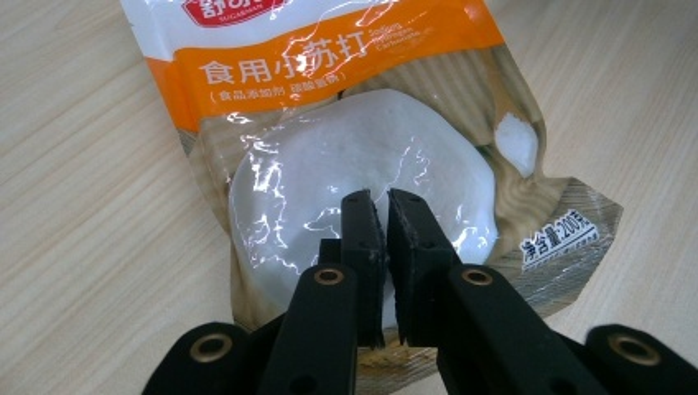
**If I'm looking through this camera, how far away is the point at (x=23, y=195)?**
14.9 centimetres

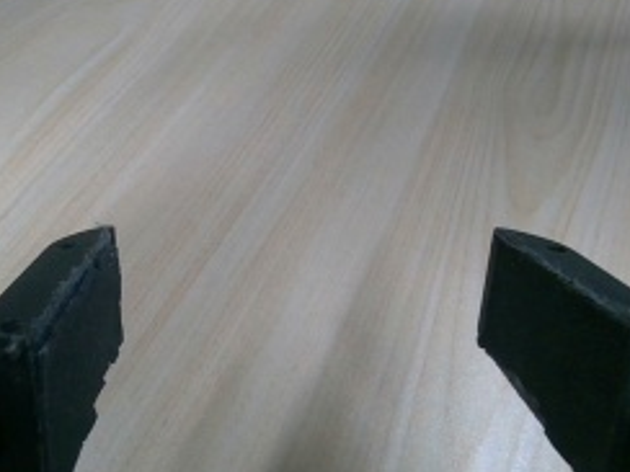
**If I'm looking through this camera, how far away is the point at (x=287, y=11)?**
23.3 centimetres

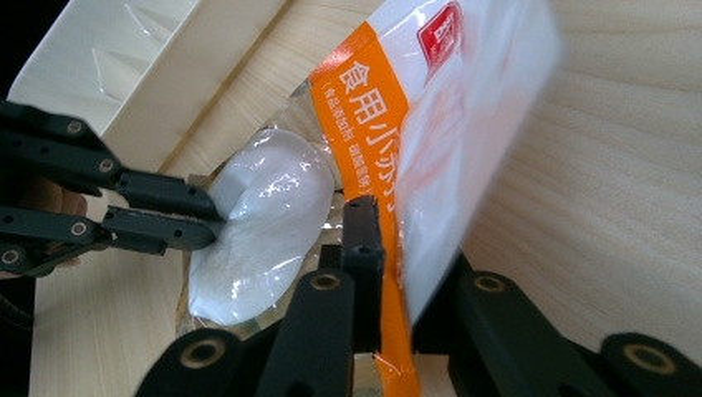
**If I'm looking through this camera, how far away is the point at (x=615, y=71)?**
11.7 centimetres

